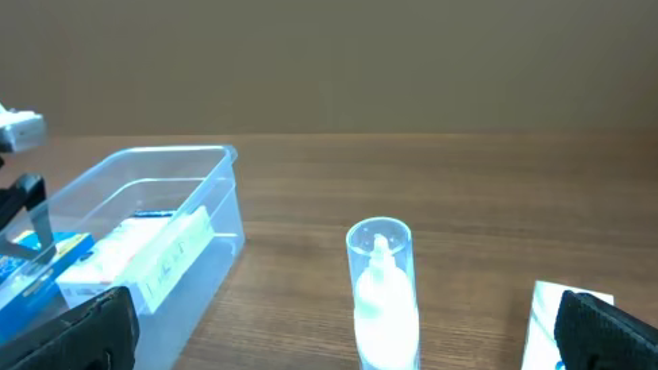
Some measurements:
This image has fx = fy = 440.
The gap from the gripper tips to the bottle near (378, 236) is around ten centimetres.
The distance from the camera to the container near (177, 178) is forty-two centimetres.
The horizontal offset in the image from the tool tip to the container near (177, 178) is seventeen centimetres to the left.
